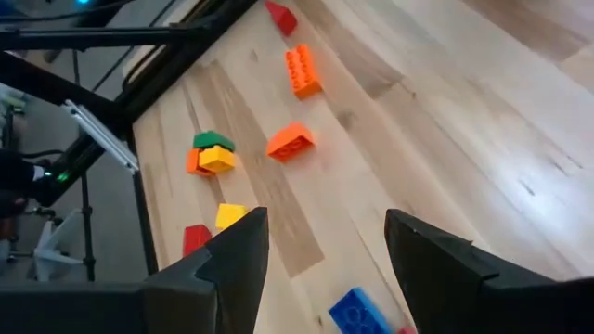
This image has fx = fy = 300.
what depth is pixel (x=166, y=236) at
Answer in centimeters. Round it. 44
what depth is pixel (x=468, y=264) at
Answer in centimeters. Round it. 6
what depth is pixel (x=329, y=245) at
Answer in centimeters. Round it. 31
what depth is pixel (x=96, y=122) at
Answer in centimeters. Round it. 50
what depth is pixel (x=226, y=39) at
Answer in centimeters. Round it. 50
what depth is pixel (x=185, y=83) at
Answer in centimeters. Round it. 53
